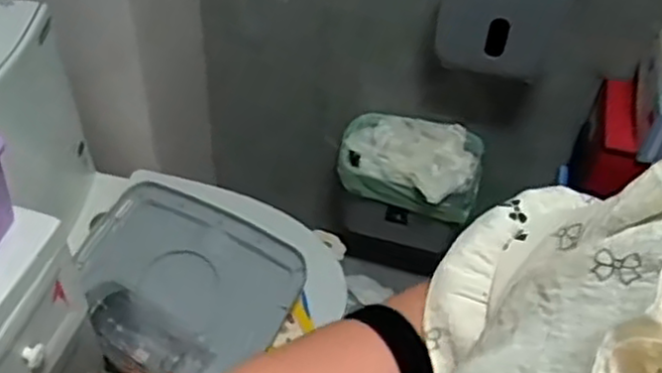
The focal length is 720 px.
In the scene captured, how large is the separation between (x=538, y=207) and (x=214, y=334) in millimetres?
698

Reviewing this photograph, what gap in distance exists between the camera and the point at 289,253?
3.468 ft

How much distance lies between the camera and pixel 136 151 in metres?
1.523

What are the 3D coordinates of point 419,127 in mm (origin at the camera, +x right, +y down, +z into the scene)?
(182, -124, 1520)

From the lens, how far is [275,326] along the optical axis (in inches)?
40.31

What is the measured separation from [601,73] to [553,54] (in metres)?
0.134

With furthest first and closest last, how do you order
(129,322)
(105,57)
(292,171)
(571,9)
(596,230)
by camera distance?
(292,171), (105,57), (571,9), (129,322), (596,230)

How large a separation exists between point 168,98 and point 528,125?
0.740 metres

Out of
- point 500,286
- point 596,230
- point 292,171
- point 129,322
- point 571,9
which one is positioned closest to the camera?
point 596,230

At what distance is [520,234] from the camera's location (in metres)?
0.415

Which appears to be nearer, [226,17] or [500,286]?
[500,286]

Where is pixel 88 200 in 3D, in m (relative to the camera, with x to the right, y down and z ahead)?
(-0.467, 0.027, 1.343)

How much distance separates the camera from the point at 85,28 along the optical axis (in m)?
1.323

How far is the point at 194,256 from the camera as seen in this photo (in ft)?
3.604

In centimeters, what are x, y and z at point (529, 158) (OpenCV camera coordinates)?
(41.7, -6.1, 156.2)

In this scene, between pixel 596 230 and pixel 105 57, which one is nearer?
pixel 596 230

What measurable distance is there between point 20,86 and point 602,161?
99.7 cm

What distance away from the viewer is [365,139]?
1.535 meters

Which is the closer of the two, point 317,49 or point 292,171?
point 317,49

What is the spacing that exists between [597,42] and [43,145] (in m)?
0.974

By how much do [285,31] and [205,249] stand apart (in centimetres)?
57.8

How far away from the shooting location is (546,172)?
160.0 centimetres

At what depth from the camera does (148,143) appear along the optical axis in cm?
153.6
